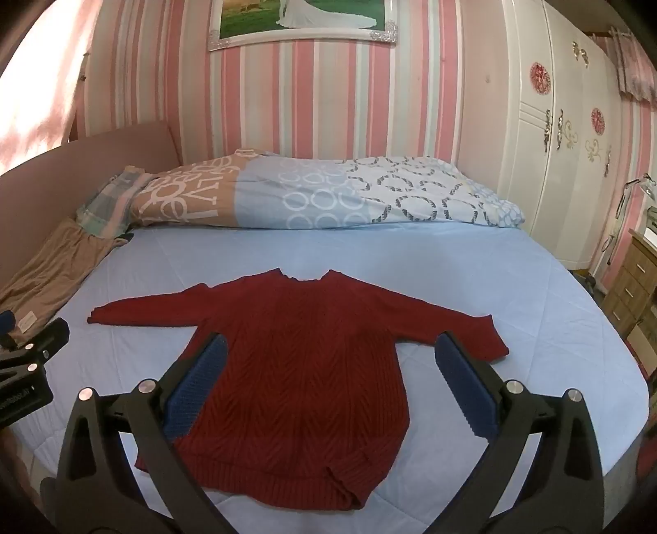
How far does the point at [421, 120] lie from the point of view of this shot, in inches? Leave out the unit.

60.6

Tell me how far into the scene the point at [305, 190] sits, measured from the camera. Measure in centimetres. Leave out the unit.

90.7

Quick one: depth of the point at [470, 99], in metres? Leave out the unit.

1.308

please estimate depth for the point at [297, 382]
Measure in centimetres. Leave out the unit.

38.4

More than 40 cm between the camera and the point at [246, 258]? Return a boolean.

true

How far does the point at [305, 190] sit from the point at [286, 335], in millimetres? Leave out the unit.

590

